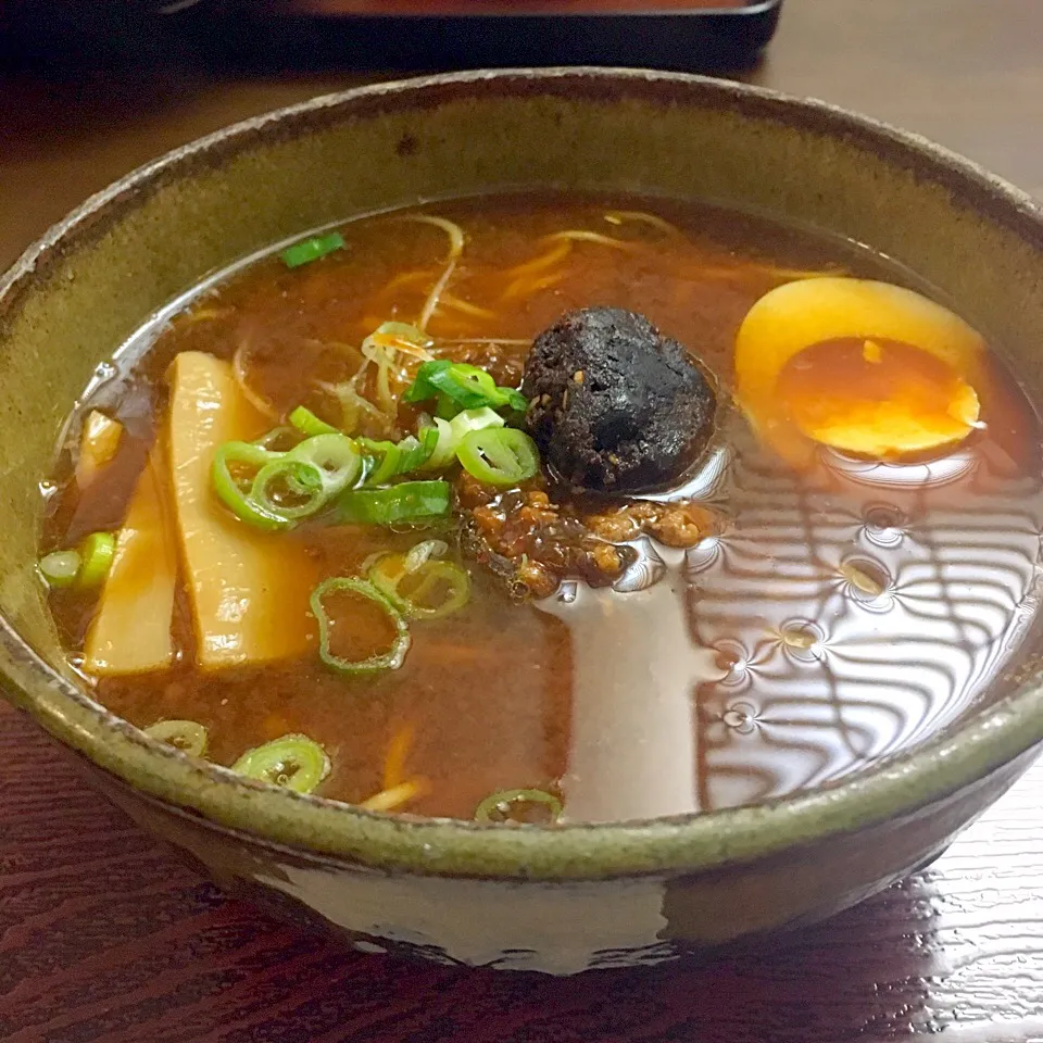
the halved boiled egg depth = 33.7 centimetres
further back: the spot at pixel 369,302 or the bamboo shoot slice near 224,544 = the spot at pixel 369,302
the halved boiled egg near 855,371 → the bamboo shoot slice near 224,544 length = 12.9 centimetres
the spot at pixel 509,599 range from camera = 30.0 centimetres
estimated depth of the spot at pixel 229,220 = 35.5 centimetres
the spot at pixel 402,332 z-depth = 35.0 centimetres
